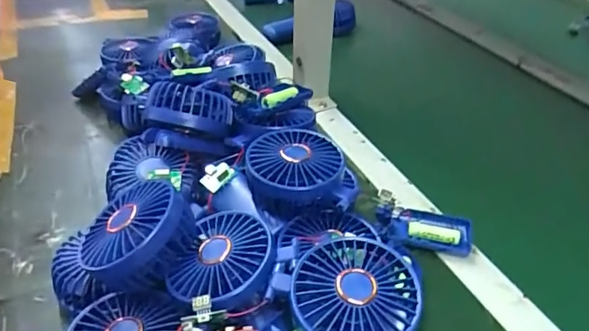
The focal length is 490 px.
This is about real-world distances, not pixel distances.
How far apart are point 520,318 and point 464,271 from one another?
62 millimetres

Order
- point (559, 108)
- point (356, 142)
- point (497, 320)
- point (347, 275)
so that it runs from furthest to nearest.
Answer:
point (559, 108), point (356, 142), point (497, 320), point (347, 275)

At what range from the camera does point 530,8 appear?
4.255 ft

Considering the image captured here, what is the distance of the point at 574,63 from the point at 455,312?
760mm

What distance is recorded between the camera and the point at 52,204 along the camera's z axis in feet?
1.731

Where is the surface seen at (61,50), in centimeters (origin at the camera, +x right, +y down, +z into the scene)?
(-39.5, -19.4, 82.9)

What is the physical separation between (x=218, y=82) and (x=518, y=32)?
115.3 cm

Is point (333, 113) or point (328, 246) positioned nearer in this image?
point (328, 246)

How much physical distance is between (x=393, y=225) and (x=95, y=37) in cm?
58.1

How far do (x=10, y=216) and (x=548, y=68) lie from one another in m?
0.805

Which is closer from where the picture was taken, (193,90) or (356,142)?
(193,90)

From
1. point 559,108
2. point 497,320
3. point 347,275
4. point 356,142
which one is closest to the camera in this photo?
point 347,275

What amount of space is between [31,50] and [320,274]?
0.760m

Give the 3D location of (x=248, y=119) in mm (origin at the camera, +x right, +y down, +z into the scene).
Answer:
(-47, -47, 500)

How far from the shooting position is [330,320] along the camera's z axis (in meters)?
0.317

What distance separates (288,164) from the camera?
0.423 meters

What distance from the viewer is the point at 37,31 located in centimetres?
87.6

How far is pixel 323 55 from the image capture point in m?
0.694

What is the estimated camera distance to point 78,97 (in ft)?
2.207

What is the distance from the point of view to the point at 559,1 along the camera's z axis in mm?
1219

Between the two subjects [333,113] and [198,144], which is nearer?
[198,144]

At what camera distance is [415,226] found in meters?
0.491

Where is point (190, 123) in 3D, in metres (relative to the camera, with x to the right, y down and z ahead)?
(-0.098, -0.040, 0.464)
